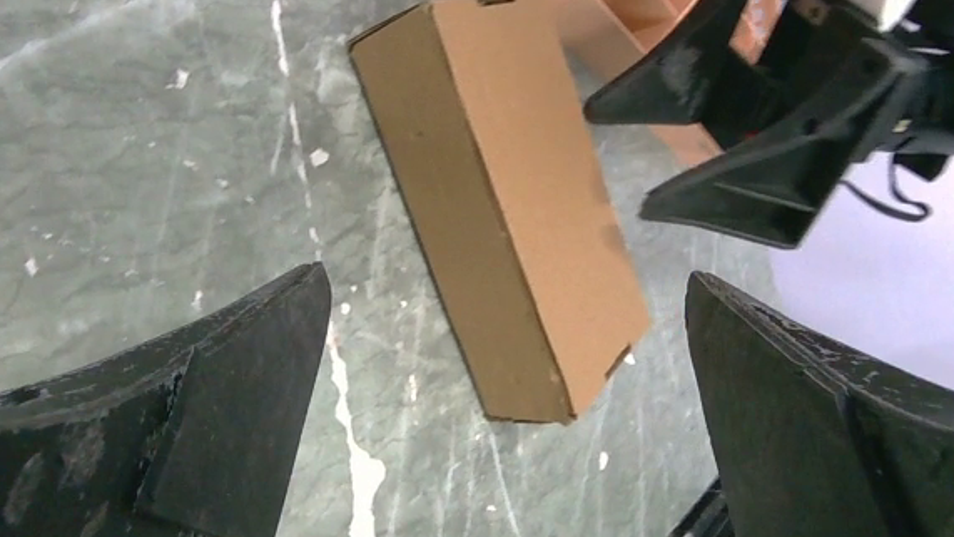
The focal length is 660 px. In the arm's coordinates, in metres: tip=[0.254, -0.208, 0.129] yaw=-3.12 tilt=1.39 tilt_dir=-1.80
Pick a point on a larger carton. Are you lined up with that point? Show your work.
Larger carton: pixel (471, 96)
Going straight down, the gripper lands at: (237, 343)
Gap right in the image ~ 0.048 m
Gap up in the image ~ 0.098 m
Image right, in the arm's axes = (cos(yaw), sin(yaw)) = (cos(-3.12), sin(-3.12)) = (-1.000, -0.022)
Image up, in the arm's axes = (-sin(yaw), cos(yaw)) = (0.022, -1.000)
Move = gap right * image right + gap up * image up = 0.048 * (-1.000, -0.022) + 0.098 * (0.022, -1.000) = (-0.046, -0.099) m
Goal = tip + move = (0.254, -0.208) + (-0.046, -0.099) = (0.208, -0.307) m
Distance to move = sqrt((-0.046)**2 + (-0.099)**2) = 0.109 m
Lined up (within 0.02 m)? 0.109 >= 0.02, so no
